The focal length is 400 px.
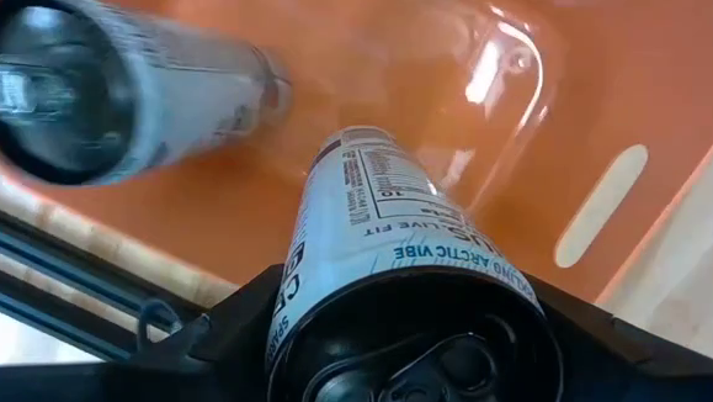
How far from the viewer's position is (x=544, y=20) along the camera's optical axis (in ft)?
0.73

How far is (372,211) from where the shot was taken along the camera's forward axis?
0.09 m

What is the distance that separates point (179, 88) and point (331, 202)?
0.07m

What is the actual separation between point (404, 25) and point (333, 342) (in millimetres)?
216

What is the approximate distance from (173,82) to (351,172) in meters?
0.06

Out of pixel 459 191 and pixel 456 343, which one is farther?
pixel 459 191

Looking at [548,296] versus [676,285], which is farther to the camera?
[676,285]

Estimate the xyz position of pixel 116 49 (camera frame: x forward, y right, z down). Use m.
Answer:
(0.110, -0.066, -0.041)

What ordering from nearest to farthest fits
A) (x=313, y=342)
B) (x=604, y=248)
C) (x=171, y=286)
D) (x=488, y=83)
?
(x=313, y=342) → (x=604, y=248) → (x=488, y=83) → (x=171, y=286)

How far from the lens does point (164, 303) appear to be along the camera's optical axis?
304 millimetres

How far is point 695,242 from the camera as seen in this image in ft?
0.84

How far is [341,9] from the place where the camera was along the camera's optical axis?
242 mm

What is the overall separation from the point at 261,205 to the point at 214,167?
43 mm

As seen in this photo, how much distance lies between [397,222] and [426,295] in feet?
0.06

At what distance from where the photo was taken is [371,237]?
8.1 centimetres

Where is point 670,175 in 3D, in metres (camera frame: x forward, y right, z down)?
(0.142, 0.113, -0.009)

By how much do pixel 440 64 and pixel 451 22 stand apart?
2.4 centimetres

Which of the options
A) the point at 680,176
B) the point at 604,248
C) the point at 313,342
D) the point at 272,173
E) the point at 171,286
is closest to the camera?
the point at 313,342

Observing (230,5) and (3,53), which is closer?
(3,53)

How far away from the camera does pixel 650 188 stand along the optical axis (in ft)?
0.49

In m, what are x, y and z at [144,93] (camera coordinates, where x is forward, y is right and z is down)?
(0.114, -0.060, -0.031)

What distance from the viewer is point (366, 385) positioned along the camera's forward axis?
0.07 m

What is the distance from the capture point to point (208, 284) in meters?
0.31
